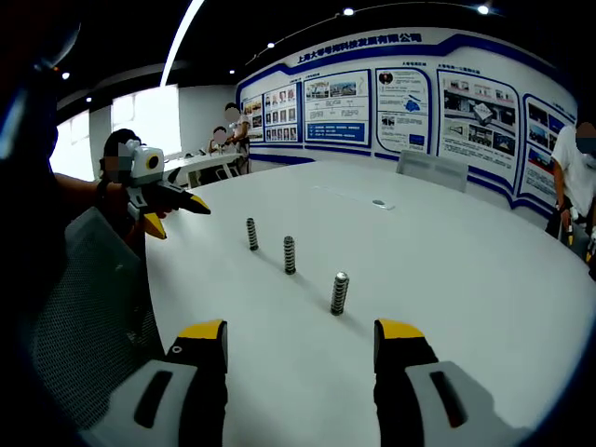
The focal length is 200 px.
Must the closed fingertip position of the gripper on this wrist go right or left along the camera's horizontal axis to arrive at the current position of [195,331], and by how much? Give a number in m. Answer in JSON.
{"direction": "left", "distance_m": 0.061}

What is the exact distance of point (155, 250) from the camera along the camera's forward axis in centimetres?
33.8

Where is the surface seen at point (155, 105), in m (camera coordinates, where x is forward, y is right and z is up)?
(2.718, -3.205, 2.733)

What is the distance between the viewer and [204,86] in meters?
3.29

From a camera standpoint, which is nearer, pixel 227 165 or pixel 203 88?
pixel 227 165

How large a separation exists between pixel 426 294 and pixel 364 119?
2.40 meters

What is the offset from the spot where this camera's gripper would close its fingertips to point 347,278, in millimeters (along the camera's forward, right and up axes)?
(69, 43, 12)

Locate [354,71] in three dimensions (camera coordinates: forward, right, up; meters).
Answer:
(1.812, 0.663, 2.016)

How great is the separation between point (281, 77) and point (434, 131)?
8.902ft

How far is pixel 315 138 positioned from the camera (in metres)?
2.73

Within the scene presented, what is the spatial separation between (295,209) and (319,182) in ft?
1.01

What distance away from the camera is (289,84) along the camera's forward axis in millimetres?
2656

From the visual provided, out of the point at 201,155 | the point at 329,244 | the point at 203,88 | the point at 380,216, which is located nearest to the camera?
the point at 329,244

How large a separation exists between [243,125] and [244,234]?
8.396 feet

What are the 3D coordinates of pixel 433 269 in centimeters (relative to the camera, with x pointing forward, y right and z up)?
(27.6, 22.4, -6.6)

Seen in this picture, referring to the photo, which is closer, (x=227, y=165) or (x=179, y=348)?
(x=179, y=348)

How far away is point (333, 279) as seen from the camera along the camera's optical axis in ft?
0.90

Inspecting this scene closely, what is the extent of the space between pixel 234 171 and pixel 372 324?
260.9 cm

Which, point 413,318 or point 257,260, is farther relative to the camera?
point 257,260

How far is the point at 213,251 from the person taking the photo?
339 millimetres

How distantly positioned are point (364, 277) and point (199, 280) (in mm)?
251

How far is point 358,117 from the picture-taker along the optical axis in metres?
2.10

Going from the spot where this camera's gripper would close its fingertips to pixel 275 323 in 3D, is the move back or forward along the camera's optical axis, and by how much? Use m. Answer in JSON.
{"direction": "forward", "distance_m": 0.082}

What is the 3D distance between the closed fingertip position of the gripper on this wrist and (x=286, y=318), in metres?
0.10

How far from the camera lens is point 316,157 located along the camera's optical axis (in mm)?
2853

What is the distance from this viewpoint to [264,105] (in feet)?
10.76

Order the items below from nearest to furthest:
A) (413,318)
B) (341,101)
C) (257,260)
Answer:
1. (413,318)
2. (257,260)
3. (341,101)
